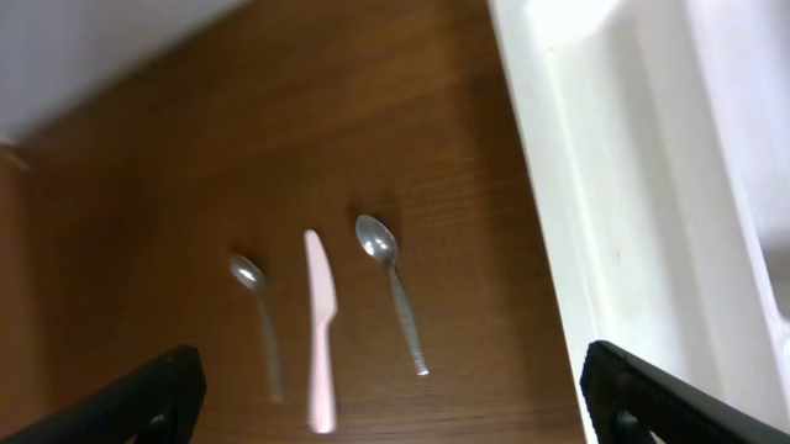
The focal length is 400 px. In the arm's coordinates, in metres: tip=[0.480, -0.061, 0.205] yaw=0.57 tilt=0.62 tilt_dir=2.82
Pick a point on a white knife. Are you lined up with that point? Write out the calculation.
White knife: at (322, 415)
Where the gripper would land if it went straight down: (515, 275)
Offset right in the picture ≈ -0.166 m
Offset up in the picture ≈ -0.135 m
Picture right, in the arm's axes = (cos(yaw), sin(yaw)) = (cos(0.57), sin(0.57)) = (0.842, 0.540)
Picture up, in the arm's axes = (-sin(yaw), cos(yaw)) = (-0.540, 0.842)
Move = offset right · picture right + offset up · picture up = -0.166 · (0.842, 0.540) + (-0.135) · (-0.540, 0.842) = (-0.067, -0.203) m
New position = tip + move = (0.480, -0.061) + (-0.067, -0.203) = (0.413, -0.264) m
Length of the move = √((-0.067)² + (-0.203)²) = 0.214 m
Lined up (within 0.02 m)? 0.214 ≥ 0.02, so no
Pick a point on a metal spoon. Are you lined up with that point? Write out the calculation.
Metal spoon: at (377, 239)
Where the gripper would land if it went straight down: (515, 275)
Offset right in the picture ≈ -0.104 m
Offset up in the picture ≈ 0.024 m
Picture right, in the arm's axes = (cos(yaw), sin(yaw)) = (cos(0.57), sin(0.57)) = (0.842, 0.540)
Picture up, in the arm's axes = (-sin(yaw), cos(yaw)) = (-0.540, 0.842)
Move = offset right · picture right + offset up · picture up = -0.104 · (0.842, 0.540) + 0.024 · (-0.540, 0.842) = (-0.101, -0.036) m
New position = tip + move = (0.480, -0.061) + (-0.101, -0.036) = (0.379, -0.097) m
Length of the move = √((-0.101)² + (-0.036)²) = 0.107 m
Lined up (within 0.02 m)? 0.107 ≥ 0.02, so no
